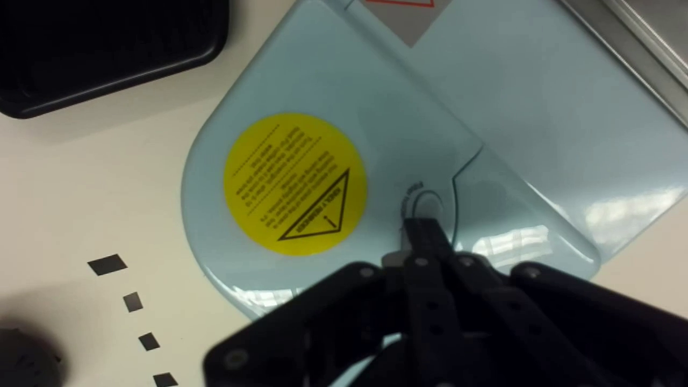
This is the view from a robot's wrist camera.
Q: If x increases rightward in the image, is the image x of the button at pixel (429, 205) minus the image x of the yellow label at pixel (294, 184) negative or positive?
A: positive
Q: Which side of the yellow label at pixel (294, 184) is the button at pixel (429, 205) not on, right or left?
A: left
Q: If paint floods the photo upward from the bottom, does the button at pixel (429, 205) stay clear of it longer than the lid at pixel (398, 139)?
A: no
